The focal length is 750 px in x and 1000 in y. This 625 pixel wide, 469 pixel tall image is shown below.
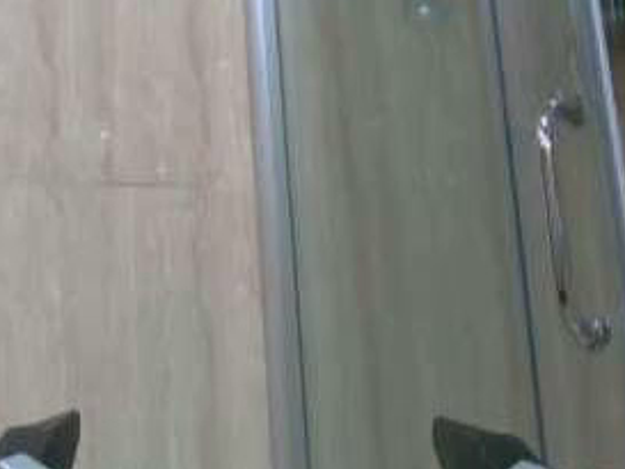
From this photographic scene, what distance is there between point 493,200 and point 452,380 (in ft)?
0.464

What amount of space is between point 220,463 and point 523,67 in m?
0.492

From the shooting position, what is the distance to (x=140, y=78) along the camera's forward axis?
3.014 feet

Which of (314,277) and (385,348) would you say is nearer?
(385,348)

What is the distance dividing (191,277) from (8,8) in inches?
12.98

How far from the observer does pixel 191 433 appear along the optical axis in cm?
89.5

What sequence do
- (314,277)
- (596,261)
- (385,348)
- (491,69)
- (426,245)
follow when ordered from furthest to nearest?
(314,277) → (385,348) → (426,245) → (491,69) → (596,261)

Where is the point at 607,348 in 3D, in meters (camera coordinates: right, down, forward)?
(0.235, 0.068, 0.633)

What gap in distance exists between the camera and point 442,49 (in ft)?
2.509

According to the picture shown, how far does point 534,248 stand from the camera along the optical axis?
0.661m

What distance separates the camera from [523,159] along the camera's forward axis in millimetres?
671

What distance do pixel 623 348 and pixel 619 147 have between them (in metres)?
0.122

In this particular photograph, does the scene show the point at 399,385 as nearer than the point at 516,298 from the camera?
No

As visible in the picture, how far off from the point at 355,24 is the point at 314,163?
0.488 ft

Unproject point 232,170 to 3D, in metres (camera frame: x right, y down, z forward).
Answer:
(-0.105, -0.064, 0.971)

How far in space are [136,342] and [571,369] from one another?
478mm

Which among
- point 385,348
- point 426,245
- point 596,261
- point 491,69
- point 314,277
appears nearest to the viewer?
point 596,261

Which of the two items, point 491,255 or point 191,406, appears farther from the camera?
point 191,406

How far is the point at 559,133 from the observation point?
662 millimetres

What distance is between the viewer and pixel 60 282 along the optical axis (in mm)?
832

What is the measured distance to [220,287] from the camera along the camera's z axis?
94.1 cm

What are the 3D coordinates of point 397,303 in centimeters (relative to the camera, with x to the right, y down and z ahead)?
(9.0, 5.5, 82.8)

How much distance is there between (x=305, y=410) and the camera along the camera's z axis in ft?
3.088
